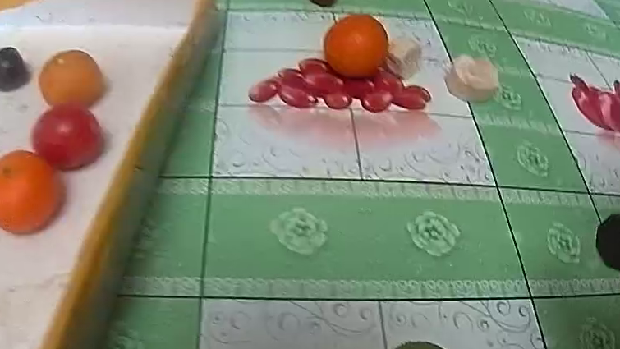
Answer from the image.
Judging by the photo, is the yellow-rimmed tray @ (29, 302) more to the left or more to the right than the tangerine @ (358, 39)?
Left.
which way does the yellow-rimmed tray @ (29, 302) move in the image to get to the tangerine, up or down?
Up.
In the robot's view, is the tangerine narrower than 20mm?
Nope.
